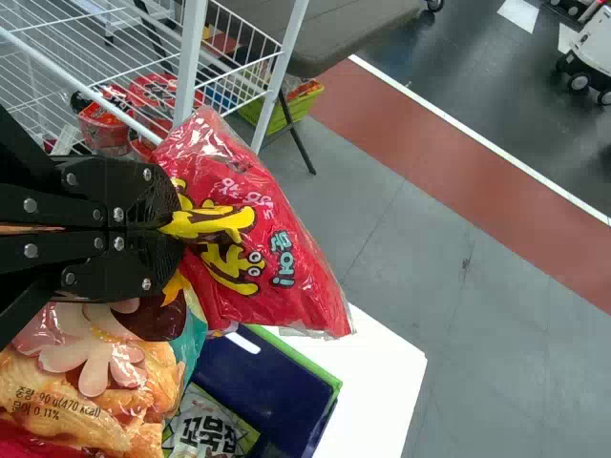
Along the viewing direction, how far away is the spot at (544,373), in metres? 1.506
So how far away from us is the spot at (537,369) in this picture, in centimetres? 150.5
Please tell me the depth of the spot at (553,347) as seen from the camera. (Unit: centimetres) 159.6
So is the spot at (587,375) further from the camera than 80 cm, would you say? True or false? True
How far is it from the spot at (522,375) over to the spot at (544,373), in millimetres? 119
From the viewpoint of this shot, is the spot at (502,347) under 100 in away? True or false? True
